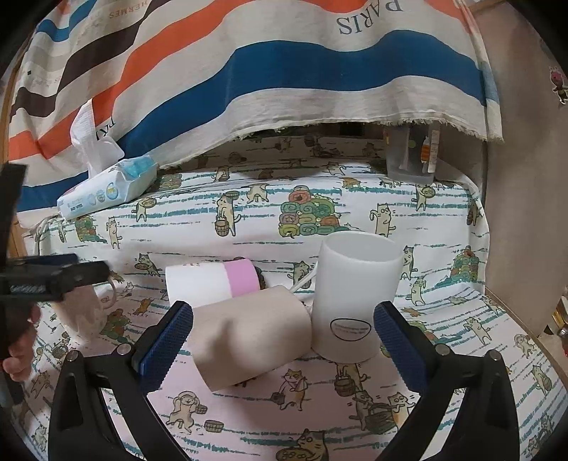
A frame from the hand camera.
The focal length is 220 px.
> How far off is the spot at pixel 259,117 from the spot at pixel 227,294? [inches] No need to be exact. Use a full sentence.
The direct distance between the spot at pixel 227,294 and the spot at pixel 259,117 works out to 8 in.
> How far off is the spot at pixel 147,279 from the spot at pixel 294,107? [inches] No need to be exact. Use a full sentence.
The direct distance between the spot at pixel 294,107 and the spot at pixel 147,279 works out to 13 in.
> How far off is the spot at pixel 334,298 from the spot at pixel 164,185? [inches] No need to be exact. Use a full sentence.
The direct distance between the spot at pixel 164,185 and the spot at pixel 334,298 works out to 14 in.
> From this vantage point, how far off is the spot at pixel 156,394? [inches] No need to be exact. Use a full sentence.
Measured from the camera, the spot at pixel 156,394 is 6 in away.
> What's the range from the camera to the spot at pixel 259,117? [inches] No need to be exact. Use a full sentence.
From the lens, the spot at pixel 259,117 is about 8 in away.
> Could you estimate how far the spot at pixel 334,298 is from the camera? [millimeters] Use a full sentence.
The spot at pixel 334,298 lies at roughly 170 mm from the camera.
